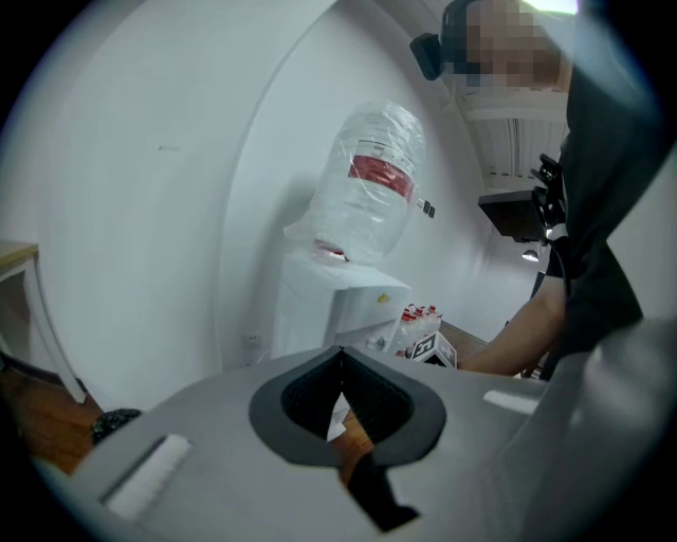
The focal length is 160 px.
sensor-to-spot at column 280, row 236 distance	55.8 centimetres
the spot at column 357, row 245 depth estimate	34.7 centimetres
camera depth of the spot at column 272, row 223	53.2 centimetres
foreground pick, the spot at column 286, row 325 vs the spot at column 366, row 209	The spot at column 366, row 209
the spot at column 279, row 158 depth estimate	47.6 centimetres
